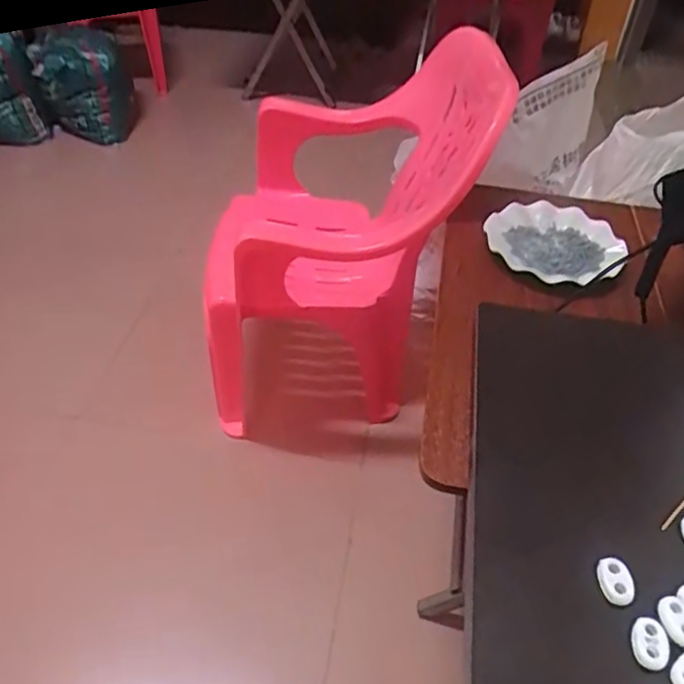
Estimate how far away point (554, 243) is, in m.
0.861
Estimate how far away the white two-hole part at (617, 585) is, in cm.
30.7
